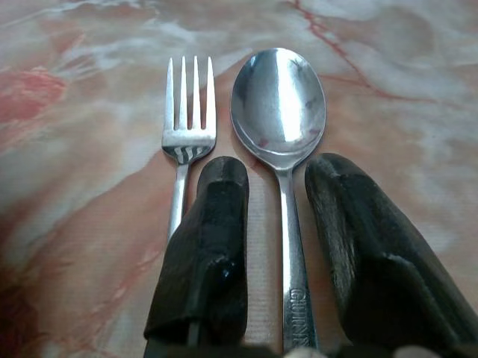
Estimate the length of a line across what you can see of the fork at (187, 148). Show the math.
Physical size ≈ 2.2 cm
Endpoints: (162, 148), (212, 148)
Apparent size = 212 - 162 = 50 px
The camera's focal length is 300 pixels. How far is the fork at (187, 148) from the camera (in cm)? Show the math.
Depth = focal length × physical size / apparent size = 300 × 2.2 / 50 = 13.2 cm
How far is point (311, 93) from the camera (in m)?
0.13
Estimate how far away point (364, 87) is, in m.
0.16
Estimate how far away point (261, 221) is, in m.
0.11
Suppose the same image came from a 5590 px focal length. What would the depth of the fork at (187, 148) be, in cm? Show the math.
Depth = focal length × physical size / apparent size = 5590 × 2.2 / 50 = 246.0 cm
